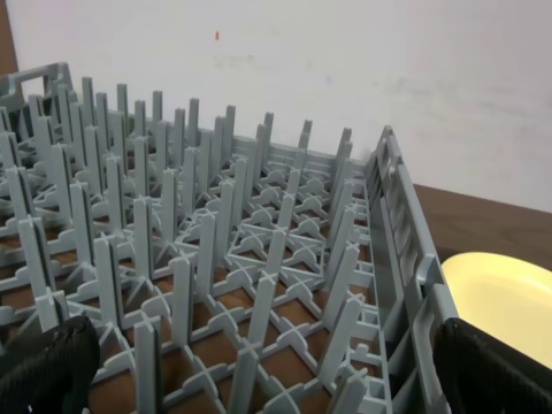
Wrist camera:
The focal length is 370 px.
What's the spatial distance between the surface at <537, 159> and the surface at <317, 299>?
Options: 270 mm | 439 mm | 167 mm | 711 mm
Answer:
439 mm
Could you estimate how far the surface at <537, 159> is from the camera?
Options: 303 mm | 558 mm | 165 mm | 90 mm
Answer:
558 mm
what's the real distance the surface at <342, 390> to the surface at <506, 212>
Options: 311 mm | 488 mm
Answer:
488 mm
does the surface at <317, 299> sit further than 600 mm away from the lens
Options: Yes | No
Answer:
No
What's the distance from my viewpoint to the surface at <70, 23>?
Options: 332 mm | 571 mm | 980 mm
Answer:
571 mm
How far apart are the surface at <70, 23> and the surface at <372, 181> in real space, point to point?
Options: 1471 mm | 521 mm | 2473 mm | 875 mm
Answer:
521 mm
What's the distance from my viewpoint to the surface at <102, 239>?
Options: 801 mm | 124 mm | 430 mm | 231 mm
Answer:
231 mm
